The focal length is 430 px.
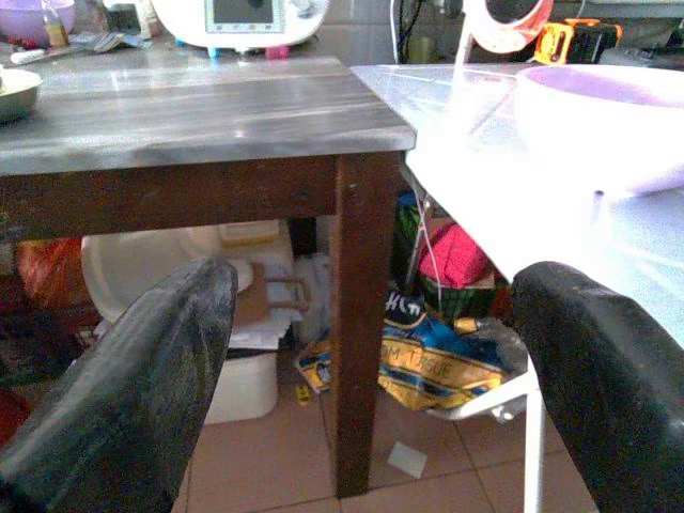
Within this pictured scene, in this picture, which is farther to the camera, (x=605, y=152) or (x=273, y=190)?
(x=273, y=190)

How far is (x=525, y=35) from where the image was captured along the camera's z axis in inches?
26.33

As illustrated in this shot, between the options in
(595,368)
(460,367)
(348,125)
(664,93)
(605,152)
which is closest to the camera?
(595,368)

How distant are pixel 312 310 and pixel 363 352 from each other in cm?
38.9

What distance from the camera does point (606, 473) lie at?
2.68 inches

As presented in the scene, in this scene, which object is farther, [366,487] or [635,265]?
[366,487]

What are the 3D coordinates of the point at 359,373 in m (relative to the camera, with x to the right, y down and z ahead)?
(0.023, 0.172, 0.604)

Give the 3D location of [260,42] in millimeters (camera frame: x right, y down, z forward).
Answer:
(-127, -320, 666)

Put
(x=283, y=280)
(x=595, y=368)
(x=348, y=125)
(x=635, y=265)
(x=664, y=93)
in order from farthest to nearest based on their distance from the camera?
1. (x=283, y=280)
2. (x=348, y=125)
3. (x=664, y=93)
4. (x=635, y=265)
5. (x=595, y=368)

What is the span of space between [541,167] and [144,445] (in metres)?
0.311

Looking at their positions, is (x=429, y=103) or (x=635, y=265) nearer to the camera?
(x=635, y=265)

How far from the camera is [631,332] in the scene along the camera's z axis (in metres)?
0.067

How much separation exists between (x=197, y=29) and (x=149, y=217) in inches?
15.43

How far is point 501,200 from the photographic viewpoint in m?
0.283

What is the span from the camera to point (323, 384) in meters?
0.945

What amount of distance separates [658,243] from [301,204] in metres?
0.302

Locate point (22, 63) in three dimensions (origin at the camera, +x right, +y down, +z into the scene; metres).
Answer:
(-0.440, -0.256, 0.596)

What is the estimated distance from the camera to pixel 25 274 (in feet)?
2.994

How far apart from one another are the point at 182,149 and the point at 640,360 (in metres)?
0.356

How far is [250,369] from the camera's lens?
832 mm

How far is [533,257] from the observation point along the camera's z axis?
9.82 inches

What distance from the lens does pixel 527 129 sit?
0.294 meters

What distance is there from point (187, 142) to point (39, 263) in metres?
0.759
